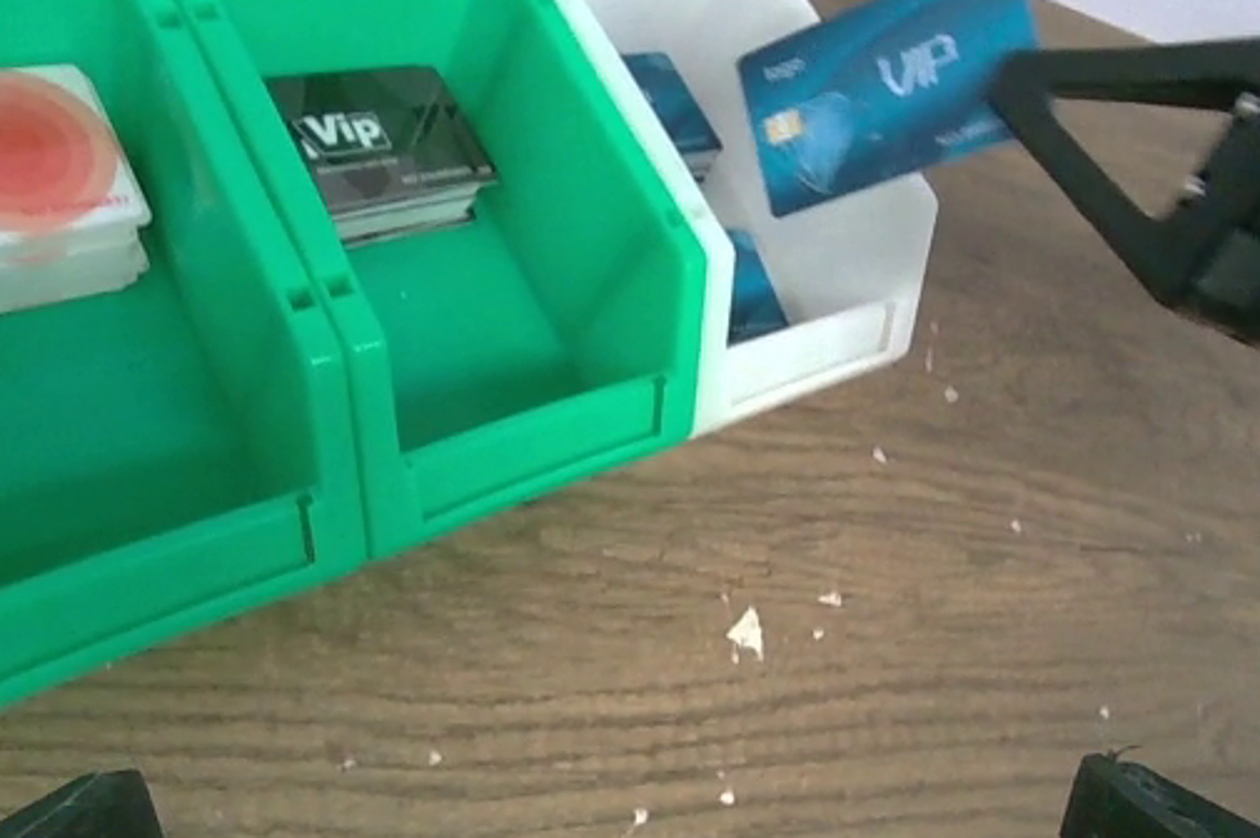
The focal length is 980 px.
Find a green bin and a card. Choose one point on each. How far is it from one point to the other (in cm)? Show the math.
Green bin: at (522, 342), depth ≈ 35.4 cm
Card: at (864, 98), depth ≈ 28.9 cm
Offset in the image plane ≈ 12.5 cm
Depth offset = 35.4 − 28.9 = 6.5 cm
Total distance = √(offset in the image plane² + depth offset²) = √(12.5² + 6.5²) = 14.1 cm
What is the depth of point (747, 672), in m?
0.344
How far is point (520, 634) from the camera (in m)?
0.314
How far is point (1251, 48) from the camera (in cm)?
22.7
